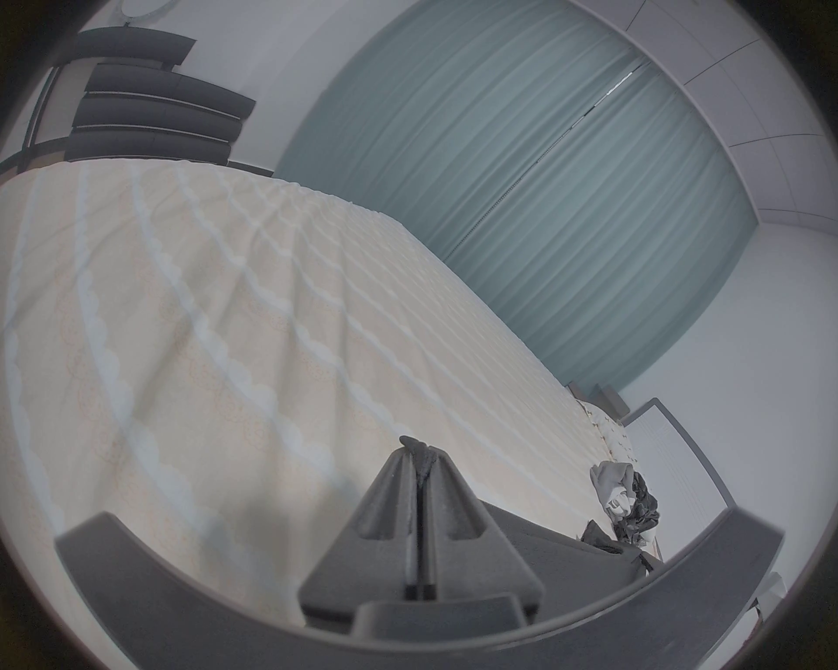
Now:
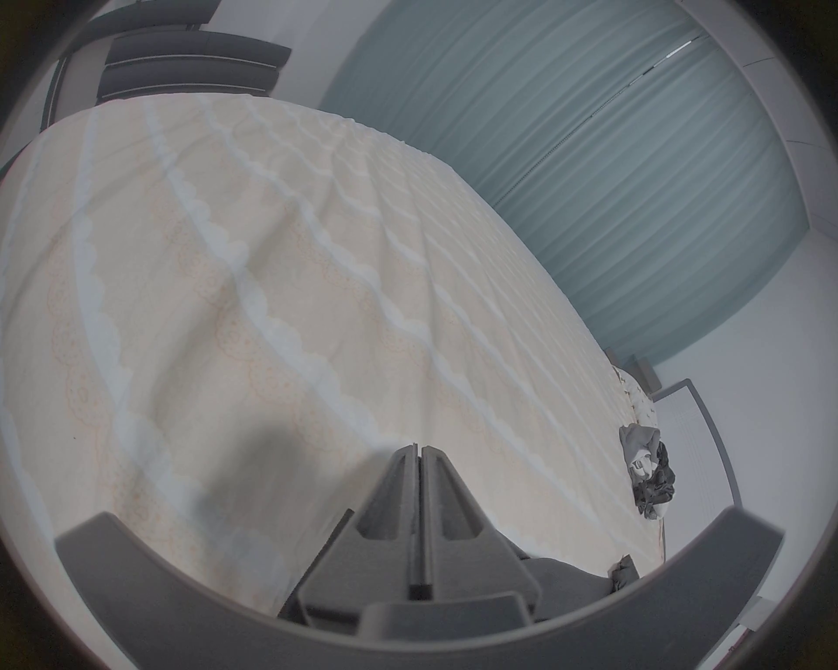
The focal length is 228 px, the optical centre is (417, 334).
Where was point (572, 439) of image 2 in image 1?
[531, 512]
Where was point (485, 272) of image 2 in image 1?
[425, 345]
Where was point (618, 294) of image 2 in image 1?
[574, 328]
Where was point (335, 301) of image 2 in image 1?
[225, 435]
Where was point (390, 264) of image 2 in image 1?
[297, 371]
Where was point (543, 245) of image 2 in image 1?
[497, 291]
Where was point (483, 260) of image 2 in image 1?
[423, 330]
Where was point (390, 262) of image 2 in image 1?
[297, 369]
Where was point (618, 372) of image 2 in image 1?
[584, 405]
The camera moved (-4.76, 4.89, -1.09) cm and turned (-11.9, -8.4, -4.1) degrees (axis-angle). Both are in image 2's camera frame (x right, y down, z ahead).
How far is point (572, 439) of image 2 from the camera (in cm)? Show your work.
In image 1: (531, 512)
Lens distortion: too large to triangulate
Estimated depth ≈ 26.3 cm
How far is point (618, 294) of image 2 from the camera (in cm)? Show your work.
In image 1: (574, 328)
Lens distortion: too large to triangulate
Estimated depth ≈ 122.0 cm
